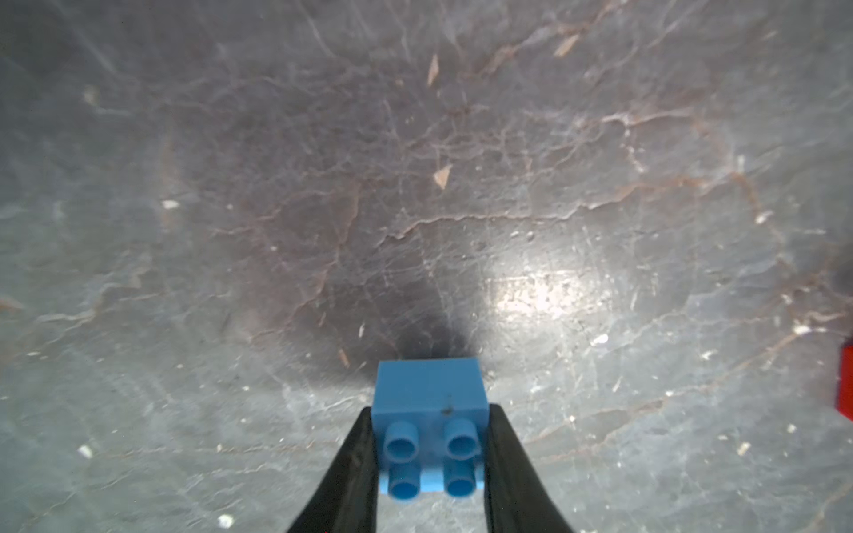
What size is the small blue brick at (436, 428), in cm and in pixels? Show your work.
Real size ≈ 3.2 cm
Edges: (374, 431), (486, 426)
Size in the image = √((486 − 374)² + (431 − 426)²) = 112 px
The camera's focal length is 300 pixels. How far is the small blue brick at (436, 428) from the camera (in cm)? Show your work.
Depth = focal length × real size / size in the image = 300 × 3.2 / 112 = 8.6 cm
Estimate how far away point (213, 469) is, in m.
0.120
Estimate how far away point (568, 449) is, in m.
0.123
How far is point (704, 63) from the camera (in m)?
0.077
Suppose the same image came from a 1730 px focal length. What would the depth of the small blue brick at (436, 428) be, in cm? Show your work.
Depth = focal length × real size / size in the image = 1730 × 3.2 / 112 = 49.4 cm
